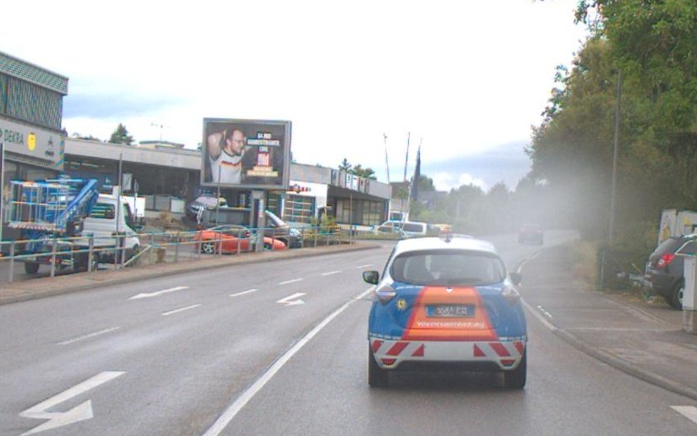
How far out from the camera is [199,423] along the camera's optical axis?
38.0 feet

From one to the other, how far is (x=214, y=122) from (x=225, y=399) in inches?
1823

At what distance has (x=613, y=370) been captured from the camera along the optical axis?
53.4 ft

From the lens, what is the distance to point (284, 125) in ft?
192

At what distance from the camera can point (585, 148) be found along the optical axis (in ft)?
211

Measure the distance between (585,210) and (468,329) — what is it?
1896 inches

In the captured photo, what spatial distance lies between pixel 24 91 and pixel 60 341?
33.9 m

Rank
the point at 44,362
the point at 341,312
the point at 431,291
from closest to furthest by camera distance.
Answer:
1. the point at 431,291
2. the point at 44,362
3. the point at 341,312

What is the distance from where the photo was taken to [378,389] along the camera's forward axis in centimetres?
1391

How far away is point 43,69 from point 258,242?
11.6 metres

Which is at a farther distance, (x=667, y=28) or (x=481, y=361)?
(x=667, y=28)

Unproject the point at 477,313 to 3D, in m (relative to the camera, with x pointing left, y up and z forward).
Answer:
(-1.30, -0.92, 13.62)

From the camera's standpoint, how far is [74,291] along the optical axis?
29930 mm

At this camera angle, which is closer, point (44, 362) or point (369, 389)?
point (369, 389)

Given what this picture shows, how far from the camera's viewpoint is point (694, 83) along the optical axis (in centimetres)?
3712

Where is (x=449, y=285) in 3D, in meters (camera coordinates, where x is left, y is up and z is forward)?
(-1.02, -0.65, 13.73)

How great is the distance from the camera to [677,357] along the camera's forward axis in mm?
17319

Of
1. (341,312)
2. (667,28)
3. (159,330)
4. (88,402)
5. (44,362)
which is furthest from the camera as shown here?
(667,28)

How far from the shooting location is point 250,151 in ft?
192

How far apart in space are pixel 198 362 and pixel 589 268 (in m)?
34.7

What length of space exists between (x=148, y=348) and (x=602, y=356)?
6.06 metres

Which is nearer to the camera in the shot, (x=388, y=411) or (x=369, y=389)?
(x=388, y=411)

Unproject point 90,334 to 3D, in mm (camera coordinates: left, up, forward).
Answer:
(3751, -1626, 20228)
